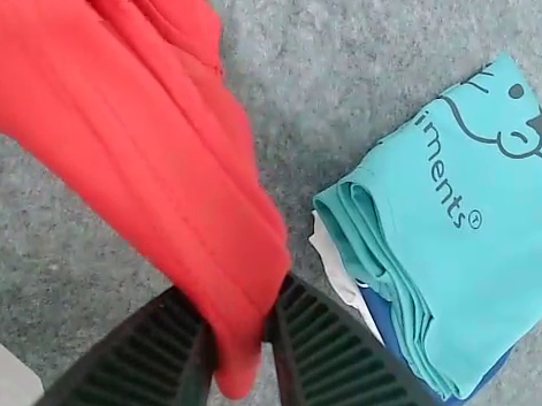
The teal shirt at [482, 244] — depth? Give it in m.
0.308 meters.
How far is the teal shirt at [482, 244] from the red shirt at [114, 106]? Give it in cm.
26.2 centimeters.
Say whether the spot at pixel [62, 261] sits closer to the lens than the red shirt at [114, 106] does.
No.
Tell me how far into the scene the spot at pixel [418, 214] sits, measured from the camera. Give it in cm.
28.1 centimeters.
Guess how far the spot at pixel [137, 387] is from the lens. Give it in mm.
90 millimeters.
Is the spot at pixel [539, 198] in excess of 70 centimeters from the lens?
No.
